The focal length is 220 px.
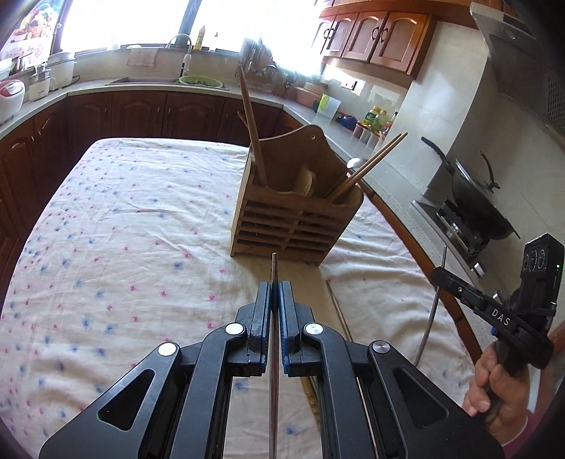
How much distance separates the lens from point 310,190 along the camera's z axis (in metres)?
0.24

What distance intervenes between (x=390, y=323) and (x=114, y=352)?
36.9 centimetres

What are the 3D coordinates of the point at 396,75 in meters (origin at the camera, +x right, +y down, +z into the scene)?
(0.653, -0.820, 0.776)

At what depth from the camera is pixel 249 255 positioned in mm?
309

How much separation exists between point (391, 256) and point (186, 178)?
17.83 inches

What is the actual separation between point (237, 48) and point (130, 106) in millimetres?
1009

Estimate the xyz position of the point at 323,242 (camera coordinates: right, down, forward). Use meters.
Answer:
(0.072, 0.015, 0.299)

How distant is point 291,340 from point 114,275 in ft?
0.80

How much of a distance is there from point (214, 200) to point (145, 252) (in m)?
0.16

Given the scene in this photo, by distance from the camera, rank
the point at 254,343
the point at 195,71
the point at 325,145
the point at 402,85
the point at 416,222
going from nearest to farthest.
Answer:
the point at 254,343 < the point at 325,145 < the point at 416,222 < the point at 402,85 < the point at 195,71

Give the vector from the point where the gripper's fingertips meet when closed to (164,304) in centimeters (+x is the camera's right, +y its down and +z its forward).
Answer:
(-11.9, 4.6, 8.2)

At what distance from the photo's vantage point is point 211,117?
1.15 meters

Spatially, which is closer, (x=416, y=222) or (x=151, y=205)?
(x=151, y=205)

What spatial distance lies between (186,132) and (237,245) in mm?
1181

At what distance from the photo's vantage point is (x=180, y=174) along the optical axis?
401 mm

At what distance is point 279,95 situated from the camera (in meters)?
1.48

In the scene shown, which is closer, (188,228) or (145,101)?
(188,228)

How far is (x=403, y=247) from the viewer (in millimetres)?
466

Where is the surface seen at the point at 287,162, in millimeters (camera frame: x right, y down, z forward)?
(20, -90, 272)

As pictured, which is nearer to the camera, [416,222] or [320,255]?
[320,255]

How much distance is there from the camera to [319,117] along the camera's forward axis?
1.21 meters

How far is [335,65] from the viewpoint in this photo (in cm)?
144.7

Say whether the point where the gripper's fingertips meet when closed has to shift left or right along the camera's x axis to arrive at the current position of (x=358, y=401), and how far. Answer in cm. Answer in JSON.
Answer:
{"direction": "right", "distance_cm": 2.3}

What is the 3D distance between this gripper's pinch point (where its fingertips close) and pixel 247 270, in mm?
161

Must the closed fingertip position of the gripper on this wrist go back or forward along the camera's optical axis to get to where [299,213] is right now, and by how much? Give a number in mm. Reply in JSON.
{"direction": "forward", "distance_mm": 128}

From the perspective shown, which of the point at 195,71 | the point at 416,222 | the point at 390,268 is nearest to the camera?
the point at 390,268

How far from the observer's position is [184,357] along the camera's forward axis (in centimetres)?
6.1
